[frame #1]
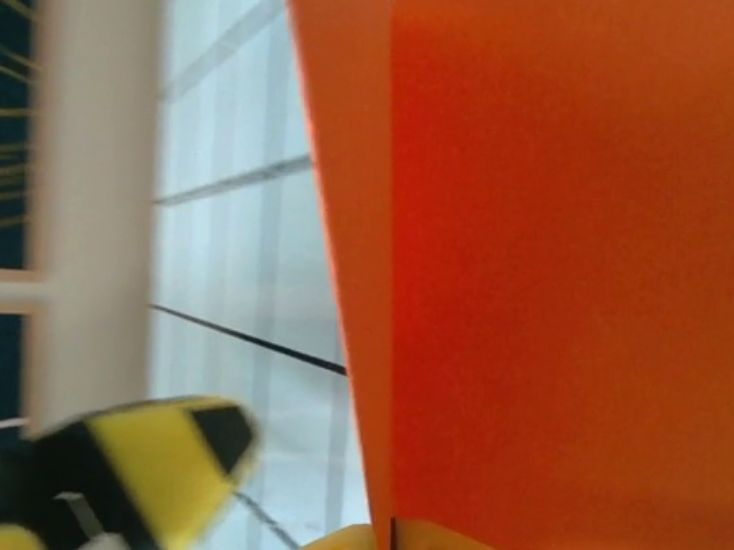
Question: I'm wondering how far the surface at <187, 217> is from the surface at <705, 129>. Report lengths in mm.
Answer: 462 mm

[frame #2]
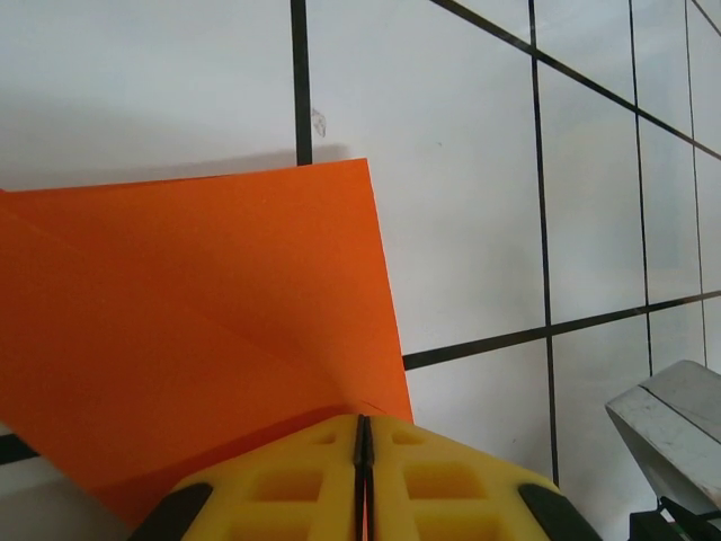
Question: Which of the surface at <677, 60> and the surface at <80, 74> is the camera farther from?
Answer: The surface at <677, 60>

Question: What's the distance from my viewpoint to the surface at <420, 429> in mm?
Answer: 82 mm

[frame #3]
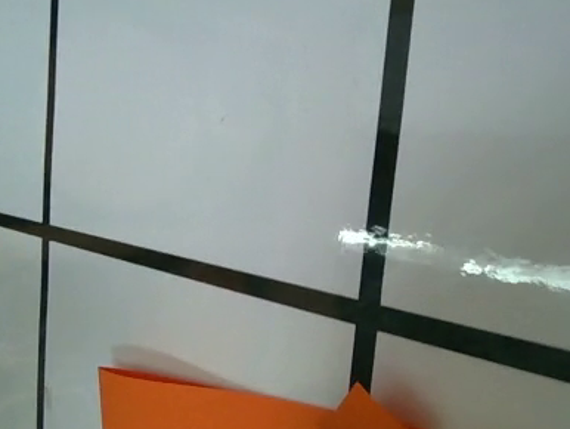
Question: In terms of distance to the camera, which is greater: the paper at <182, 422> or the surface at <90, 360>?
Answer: The surface at <90, 360>

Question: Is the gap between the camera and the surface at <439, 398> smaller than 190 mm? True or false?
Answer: True

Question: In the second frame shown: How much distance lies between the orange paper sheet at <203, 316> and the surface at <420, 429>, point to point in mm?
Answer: 44 mm

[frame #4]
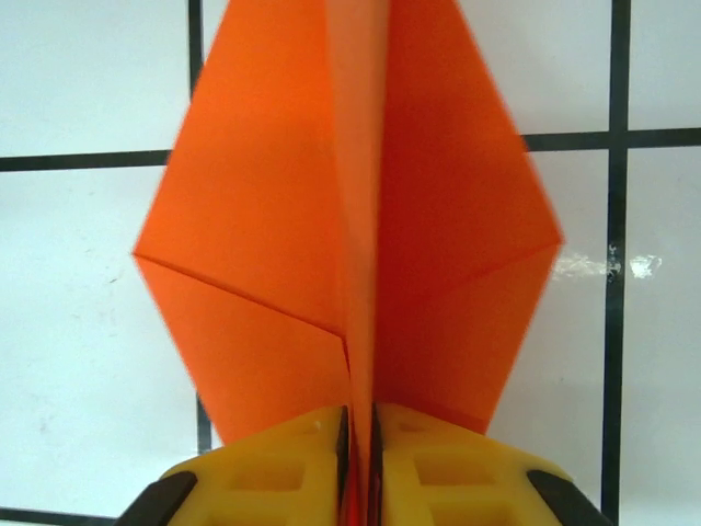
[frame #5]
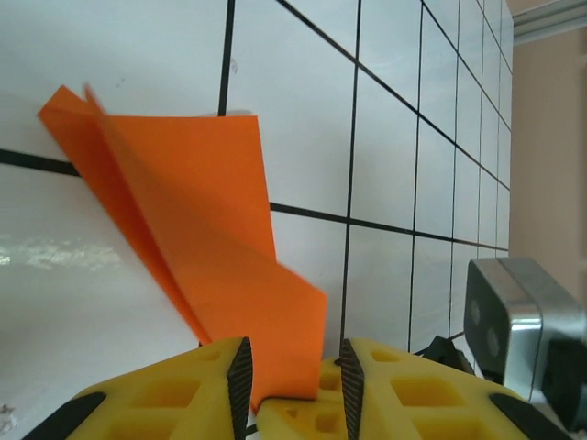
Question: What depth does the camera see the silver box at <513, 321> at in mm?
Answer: 115 mm

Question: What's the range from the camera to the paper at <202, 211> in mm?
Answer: 140 mm

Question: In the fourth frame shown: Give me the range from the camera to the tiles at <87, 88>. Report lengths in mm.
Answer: 115 mm

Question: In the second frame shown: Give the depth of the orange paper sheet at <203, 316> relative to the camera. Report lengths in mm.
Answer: 77 mm

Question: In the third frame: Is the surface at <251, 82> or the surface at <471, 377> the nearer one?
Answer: The surface at <471, 377>

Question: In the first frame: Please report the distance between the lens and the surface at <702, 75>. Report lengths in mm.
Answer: 129 mm

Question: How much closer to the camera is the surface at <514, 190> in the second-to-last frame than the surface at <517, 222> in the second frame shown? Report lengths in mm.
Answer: 51 mm

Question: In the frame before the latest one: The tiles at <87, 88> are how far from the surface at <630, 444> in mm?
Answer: 163 mm

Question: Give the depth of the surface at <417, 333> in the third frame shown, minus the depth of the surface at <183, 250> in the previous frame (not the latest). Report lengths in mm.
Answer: -23 mm

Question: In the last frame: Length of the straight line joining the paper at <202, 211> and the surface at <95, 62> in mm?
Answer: 60 mm

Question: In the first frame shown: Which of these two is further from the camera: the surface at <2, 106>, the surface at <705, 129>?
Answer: The surface at <2, 106>

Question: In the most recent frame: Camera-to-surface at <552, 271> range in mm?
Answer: 605 mm

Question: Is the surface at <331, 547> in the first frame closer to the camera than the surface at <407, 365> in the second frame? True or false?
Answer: True

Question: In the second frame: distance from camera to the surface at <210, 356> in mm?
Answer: 77 mm

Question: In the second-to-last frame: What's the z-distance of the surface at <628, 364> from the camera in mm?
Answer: 98 mm

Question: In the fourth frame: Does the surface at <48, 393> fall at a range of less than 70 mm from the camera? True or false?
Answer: False

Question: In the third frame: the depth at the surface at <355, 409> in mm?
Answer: 87 mm

